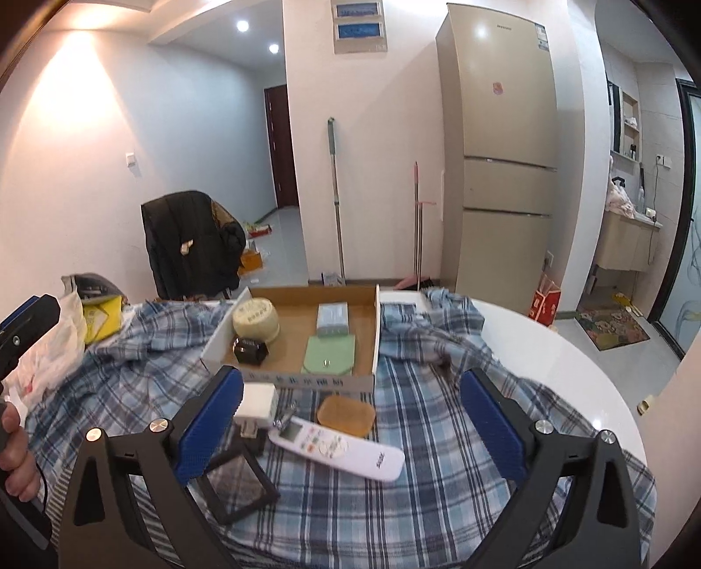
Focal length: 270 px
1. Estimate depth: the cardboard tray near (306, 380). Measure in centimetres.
The depth is 31.1 cm.
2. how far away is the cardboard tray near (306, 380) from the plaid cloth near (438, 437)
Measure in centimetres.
I'd say 16.9 cm.
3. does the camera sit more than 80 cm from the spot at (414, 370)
no
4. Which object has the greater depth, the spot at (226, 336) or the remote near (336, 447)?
The spot at (226, 336).
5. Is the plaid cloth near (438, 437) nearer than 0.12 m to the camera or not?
no
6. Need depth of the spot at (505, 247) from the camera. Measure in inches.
Estimated at 47.3 in.
